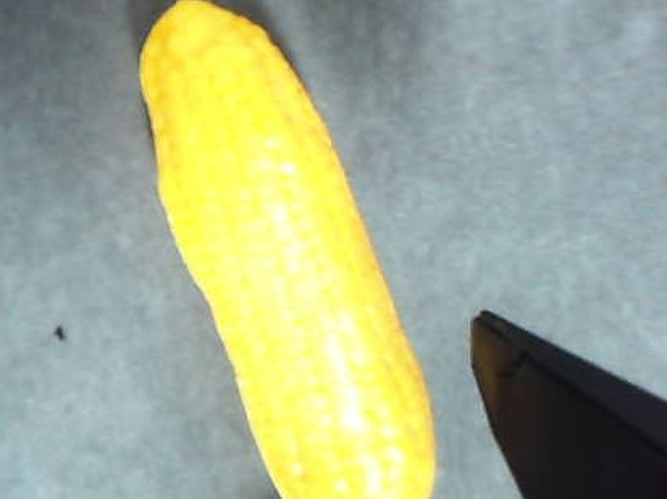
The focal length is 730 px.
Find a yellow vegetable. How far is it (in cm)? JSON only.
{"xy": [267, 223], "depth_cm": 16.3}
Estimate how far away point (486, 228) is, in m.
0.215
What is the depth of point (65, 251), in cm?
19.0
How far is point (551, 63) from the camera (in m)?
0.212
